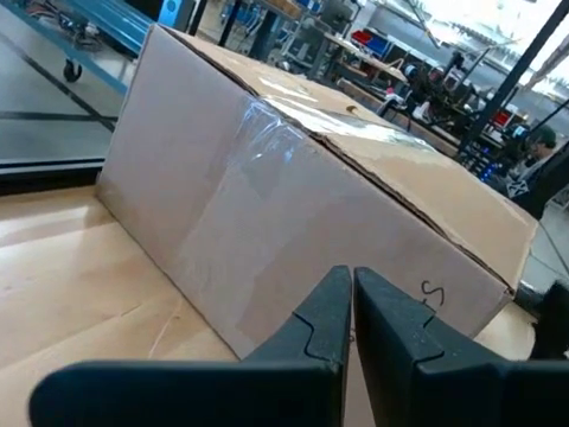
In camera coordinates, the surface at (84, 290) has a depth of 0.277 m.
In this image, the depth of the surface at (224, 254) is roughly 0.279 m.
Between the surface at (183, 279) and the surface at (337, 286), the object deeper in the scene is the surface at (183, 279).
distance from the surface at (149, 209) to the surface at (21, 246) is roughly 0.089 m
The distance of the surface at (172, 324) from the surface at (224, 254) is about 0.064 m.
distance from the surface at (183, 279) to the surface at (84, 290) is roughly 0.067 m
